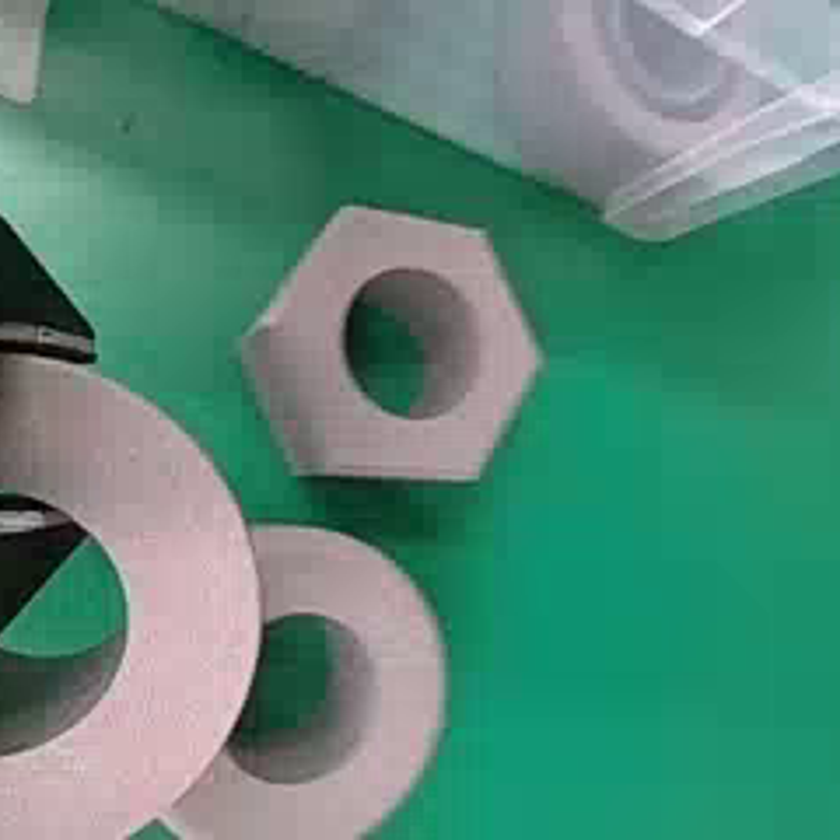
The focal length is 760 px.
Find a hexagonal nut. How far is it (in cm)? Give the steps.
Pixel: (393, 260)
Edges: (386, 477), (397, 215)
Apparent span = sqrt((397 - 386)**2 + (477 - 215)**2) = 262 px
Real span ~ 8.6 cm
Distance from the camera = focal length * real span / apparent span = 760 * 8.6 / 262 = 24.9 cm
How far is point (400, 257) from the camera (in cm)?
24.8
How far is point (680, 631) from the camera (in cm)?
33.8
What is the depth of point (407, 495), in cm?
29.6
